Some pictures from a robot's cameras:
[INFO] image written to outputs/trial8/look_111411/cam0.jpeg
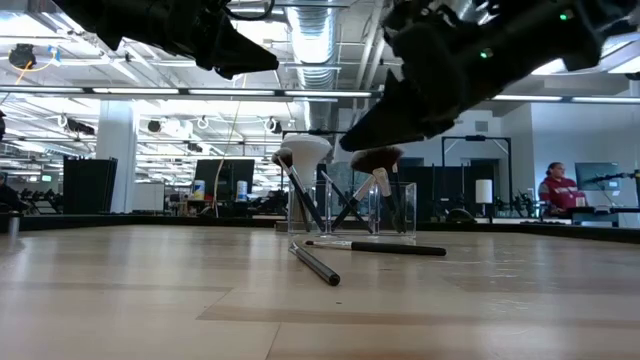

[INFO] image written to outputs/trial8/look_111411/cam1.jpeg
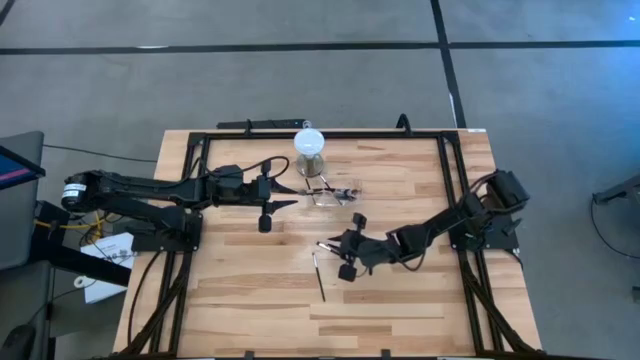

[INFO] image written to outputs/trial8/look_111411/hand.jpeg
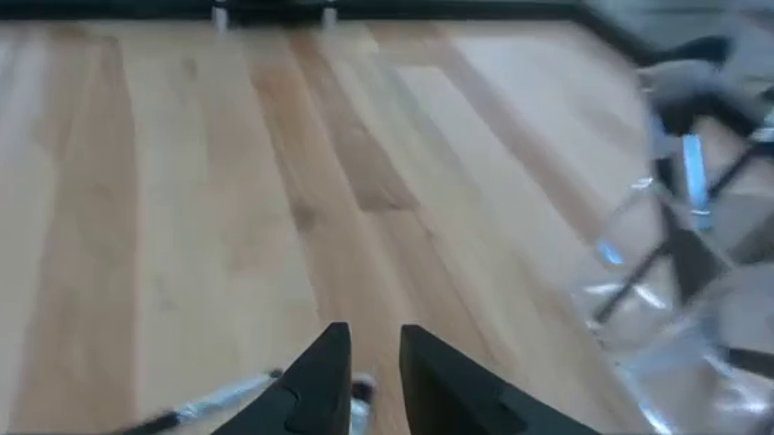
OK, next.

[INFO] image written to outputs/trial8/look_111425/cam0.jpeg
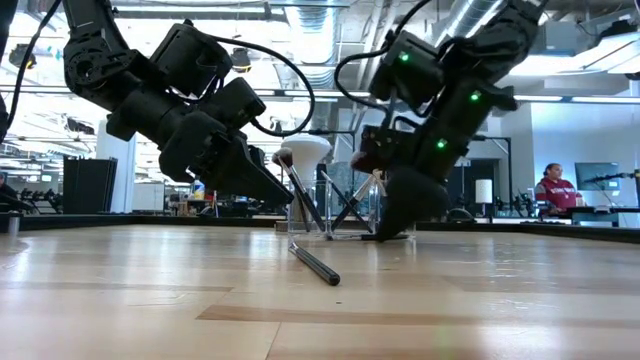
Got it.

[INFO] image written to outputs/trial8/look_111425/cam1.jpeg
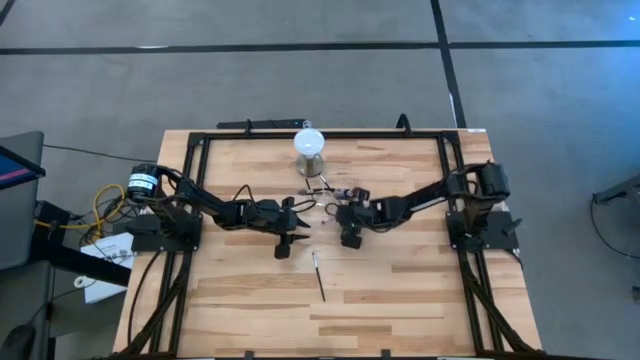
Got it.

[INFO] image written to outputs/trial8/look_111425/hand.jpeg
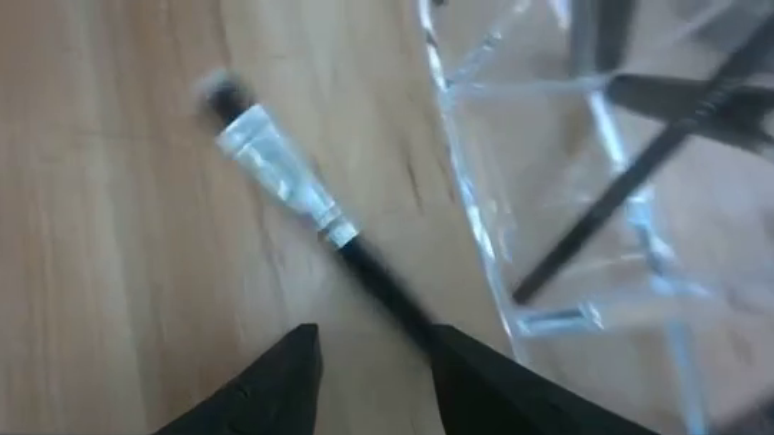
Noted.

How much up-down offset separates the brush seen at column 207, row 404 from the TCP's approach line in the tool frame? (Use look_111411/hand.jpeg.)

0.070 m down

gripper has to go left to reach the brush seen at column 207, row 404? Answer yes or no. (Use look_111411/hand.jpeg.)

Yes

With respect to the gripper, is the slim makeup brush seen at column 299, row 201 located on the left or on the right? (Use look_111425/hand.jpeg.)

Left

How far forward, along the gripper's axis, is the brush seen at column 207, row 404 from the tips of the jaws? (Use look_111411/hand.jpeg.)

Around 0.065 m

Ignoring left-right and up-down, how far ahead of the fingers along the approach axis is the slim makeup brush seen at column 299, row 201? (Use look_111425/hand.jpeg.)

Around 0.022 m

